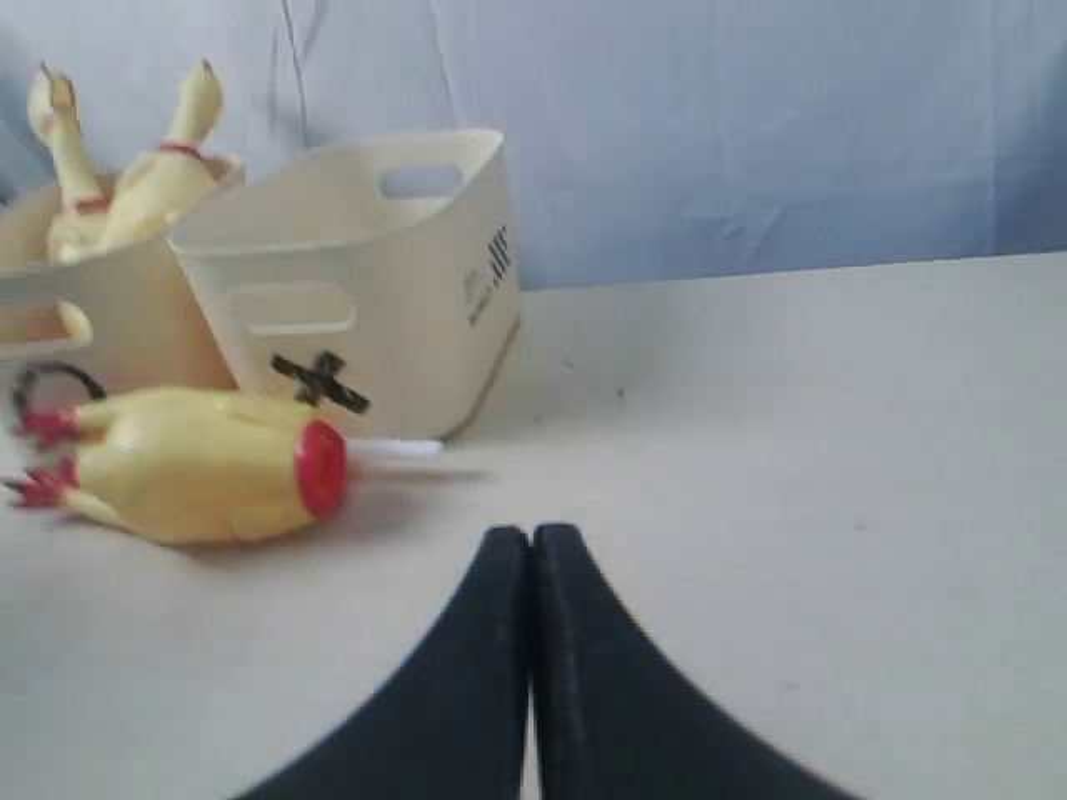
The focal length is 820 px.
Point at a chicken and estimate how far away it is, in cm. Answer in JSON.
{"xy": [172, 465], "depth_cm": 43.1}
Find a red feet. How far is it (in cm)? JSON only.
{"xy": [42, 487], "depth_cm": 51.9}
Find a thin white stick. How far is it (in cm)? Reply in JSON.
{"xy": [360, 449], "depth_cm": 51.3}
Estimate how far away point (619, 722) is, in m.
0.069
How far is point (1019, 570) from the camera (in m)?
0.360
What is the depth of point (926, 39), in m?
0.671
